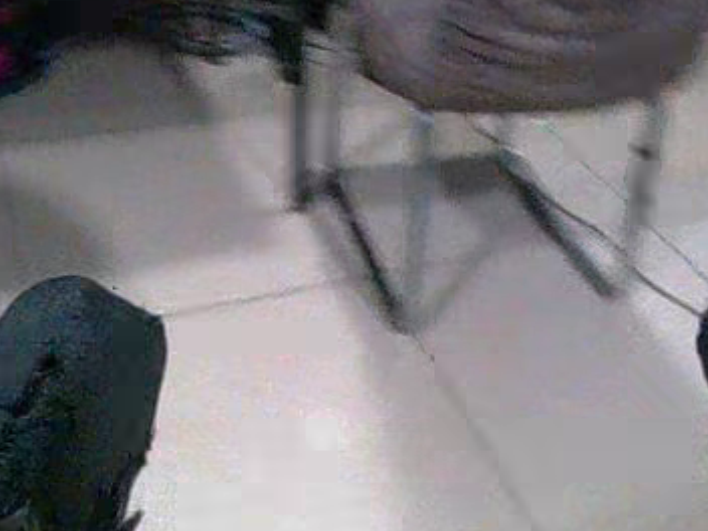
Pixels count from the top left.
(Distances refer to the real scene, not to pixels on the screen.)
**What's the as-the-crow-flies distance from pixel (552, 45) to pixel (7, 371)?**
From pixel (552, 45) to pixel (7, 371) it is 91.3 centimetres.

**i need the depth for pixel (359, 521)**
From where the picture was taken, pixel (359, 521) is about 97.0 centimetres away.

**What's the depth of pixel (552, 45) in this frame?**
Seen from the camera, pixel (552, 45) lies at a depth of 91.0 centimetres.

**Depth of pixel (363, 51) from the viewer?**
As far as I can tell, pixel (363, 51) is 115.4 centimetres from the camera.

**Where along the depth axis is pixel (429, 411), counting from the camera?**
Pixel (429, 411) is at a depth of 110.1 centimetres.

